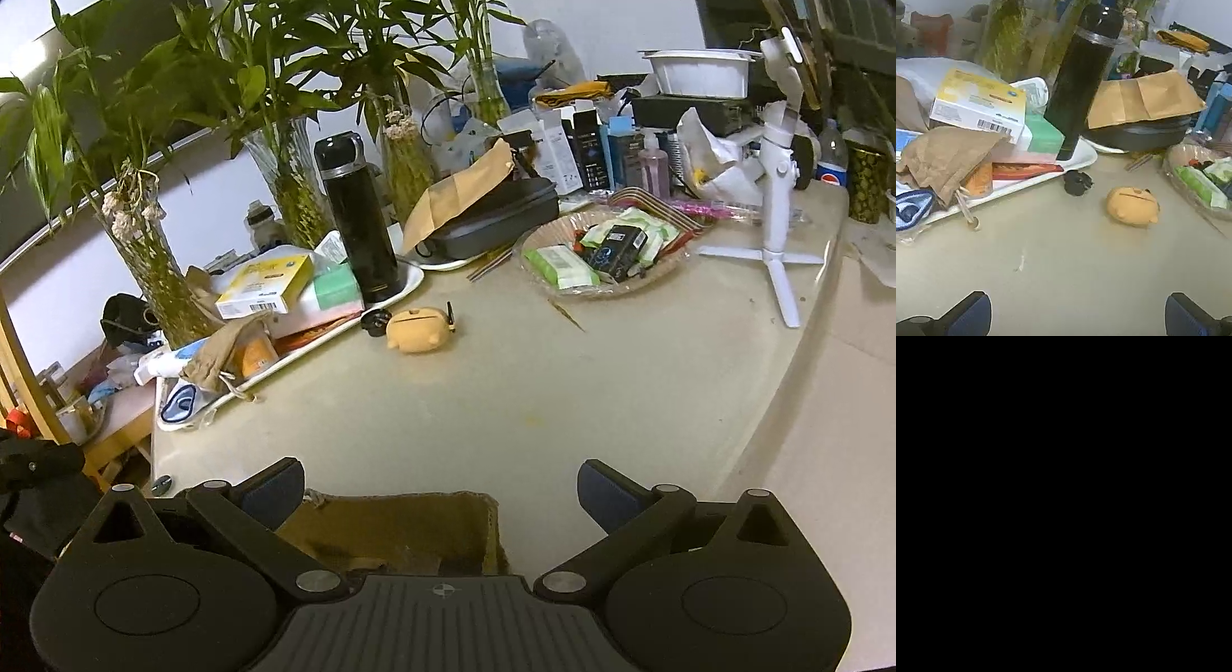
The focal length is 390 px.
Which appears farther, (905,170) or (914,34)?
(914,34)

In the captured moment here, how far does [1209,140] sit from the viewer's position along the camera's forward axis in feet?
2.604

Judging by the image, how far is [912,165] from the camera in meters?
0.344

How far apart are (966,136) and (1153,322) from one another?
0.270m

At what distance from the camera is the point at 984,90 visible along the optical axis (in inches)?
18.35

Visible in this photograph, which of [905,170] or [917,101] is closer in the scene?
[905,170]

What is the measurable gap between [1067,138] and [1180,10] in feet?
4.134

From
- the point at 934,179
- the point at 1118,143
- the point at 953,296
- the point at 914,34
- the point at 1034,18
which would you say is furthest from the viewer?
the point at 914,34

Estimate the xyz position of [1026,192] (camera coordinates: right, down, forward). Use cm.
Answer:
(-4.8, 3.1, 48.9)

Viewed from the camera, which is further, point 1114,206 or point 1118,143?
point 1118,143

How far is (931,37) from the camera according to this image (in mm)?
809

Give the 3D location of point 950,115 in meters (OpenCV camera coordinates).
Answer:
(-0.128, -0.061, 0.422)

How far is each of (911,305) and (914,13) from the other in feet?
2.563

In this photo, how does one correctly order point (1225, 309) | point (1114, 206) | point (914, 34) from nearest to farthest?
point (1225, 309) < point (1114, 206) < point (914, 34)

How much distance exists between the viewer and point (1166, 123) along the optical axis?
0.671 m

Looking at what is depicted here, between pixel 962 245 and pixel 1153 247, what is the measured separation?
0.776 feet

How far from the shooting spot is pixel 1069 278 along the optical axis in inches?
14.85

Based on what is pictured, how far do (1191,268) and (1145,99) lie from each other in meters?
0.308

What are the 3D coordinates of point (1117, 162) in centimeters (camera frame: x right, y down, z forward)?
(8.9, -0.9, 65.0)

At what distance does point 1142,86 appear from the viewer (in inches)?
26.01

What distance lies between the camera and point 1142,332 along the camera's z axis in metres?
0.339

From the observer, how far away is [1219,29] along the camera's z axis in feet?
4.760

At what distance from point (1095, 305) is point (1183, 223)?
24.3cm
